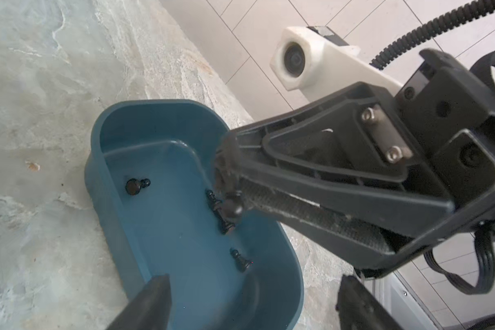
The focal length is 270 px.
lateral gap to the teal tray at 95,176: Left: 5.1 in
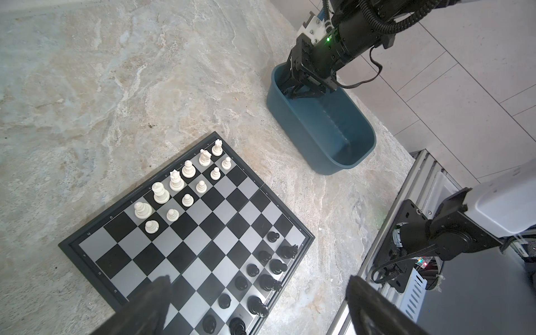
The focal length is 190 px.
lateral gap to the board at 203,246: Left: 3.0 in
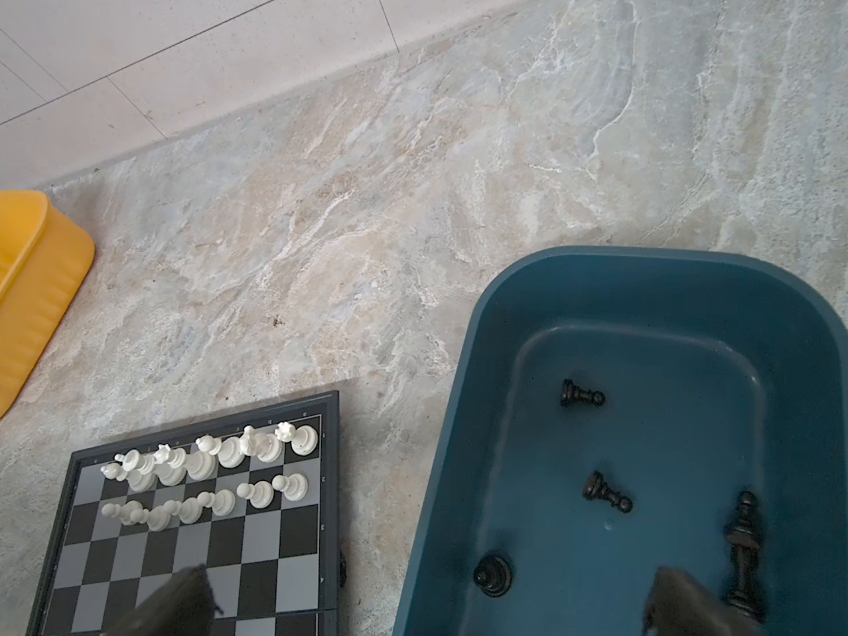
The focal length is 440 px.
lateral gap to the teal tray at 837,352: Right: 6.8 in
